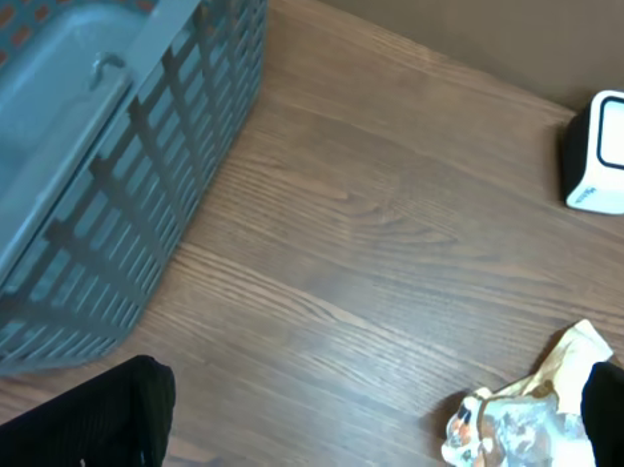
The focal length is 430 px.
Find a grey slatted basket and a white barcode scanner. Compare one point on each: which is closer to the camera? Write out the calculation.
Grey slatted basket: at (55, 308), depth: about 22.8 cm
White barcode scanner: at (610, 145), depth: about 48.9 cm
Comparison: 22.8 < 48.9
Closer to the camera: grey slatted basket
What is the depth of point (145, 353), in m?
0.392
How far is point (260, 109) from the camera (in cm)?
50.8
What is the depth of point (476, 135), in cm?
55.3
